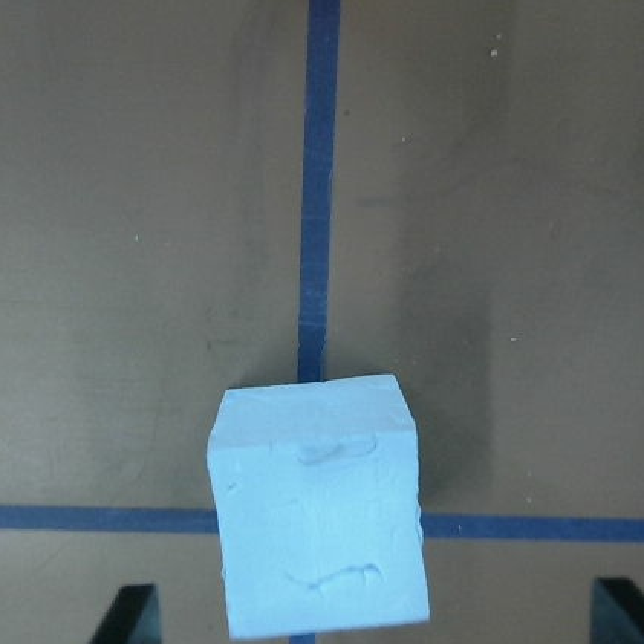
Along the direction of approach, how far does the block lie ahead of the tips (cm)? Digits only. 4.1
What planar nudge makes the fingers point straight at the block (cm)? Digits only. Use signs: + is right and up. [-1.4, 1.9]
